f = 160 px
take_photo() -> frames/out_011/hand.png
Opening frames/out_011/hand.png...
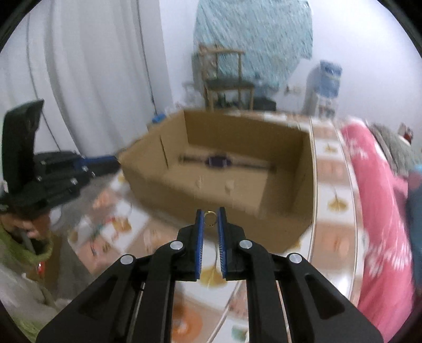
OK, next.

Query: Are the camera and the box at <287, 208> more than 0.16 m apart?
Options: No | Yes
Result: Yes
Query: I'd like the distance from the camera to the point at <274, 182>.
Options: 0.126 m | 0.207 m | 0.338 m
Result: 0.338 m
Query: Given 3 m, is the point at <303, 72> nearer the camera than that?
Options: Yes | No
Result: Yes
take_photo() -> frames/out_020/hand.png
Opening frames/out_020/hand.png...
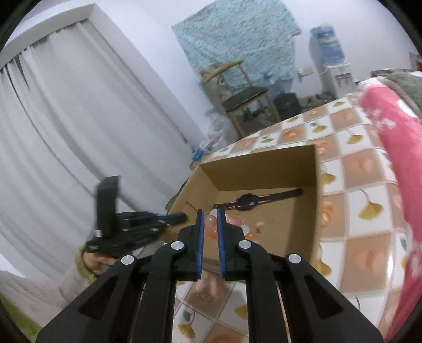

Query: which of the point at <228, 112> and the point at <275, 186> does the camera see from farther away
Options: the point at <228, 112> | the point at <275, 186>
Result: the point at <228, 112>
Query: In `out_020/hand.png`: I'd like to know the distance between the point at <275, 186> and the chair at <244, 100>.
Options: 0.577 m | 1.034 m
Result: 1.034 m
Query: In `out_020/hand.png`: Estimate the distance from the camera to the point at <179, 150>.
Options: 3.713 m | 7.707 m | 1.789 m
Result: 1.789 m
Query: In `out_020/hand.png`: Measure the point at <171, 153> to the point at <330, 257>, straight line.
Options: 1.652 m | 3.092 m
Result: 1.652 m
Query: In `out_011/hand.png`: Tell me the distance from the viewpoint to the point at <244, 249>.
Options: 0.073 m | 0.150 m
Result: 0.073 m
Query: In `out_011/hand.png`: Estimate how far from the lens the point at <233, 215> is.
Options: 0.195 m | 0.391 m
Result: 0.195 m
